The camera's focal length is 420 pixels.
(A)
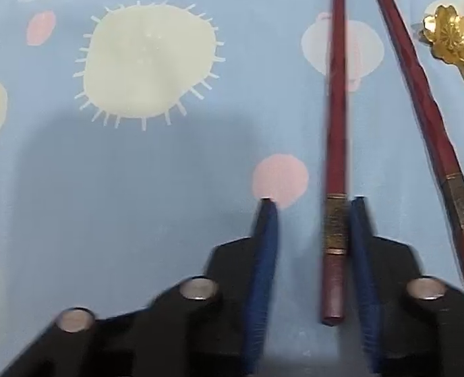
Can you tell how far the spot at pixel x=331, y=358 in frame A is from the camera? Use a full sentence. The distance from the camera to the spot at pixel x=331, y=358 in frame A is 11.0cm.
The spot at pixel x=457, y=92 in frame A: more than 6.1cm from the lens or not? yes
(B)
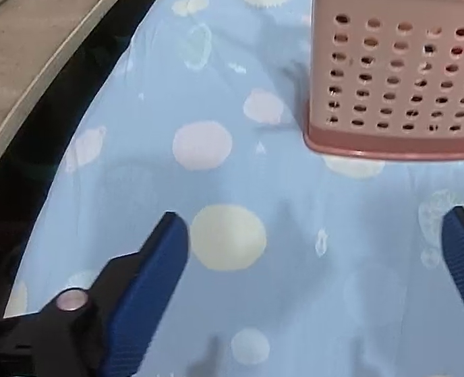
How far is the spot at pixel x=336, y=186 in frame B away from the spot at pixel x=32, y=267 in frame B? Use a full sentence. Measured point to point, the spot at pixel x=336, y=186 in frame B and the spot at pixel x=32, y=267 in frame B are 24.8cm apart.
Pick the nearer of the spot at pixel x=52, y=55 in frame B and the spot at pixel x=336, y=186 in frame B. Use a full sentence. Comparing the spot at pixel x=52, y=55 in frame B and the spot at pixel x=336, y=186 in frame B, the smaller distance from the camera belongs to the spot at pixel x=336, y=186 in frame B.
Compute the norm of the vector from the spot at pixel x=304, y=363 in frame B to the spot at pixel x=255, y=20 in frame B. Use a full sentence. The distance separating the spot at pixel x=304, y=363 in frame B and the spot at pixel x=255, y=20 in frame B is roughly 35.0cm.
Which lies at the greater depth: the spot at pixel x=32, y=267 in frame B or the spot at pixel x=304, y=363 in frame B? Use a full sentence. Between the spot at pixel x=32, y=267 in frame B and the spot at pixel x=304, y=363 in frame B, the greater distance from the camera belongs to the spot at pixel x=32, y=267 in frame B.
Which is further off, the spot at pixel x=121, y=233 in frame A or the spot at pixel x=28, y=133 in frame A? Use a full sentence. Of the spot at pixel x=121, y=233 in frame A and the spot at pixel x=28, y=133 in frame A, the one sitting further away is the spot at pixel x=28, y=133 in frame A.
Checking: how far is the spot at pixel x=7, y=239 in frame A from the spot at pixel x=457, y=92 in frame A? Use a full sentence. The spot at pixel x=457, y=92 in frame A lies at a distance from the spot at pixel x=7, y=239 in frame A of about 18.3cm.
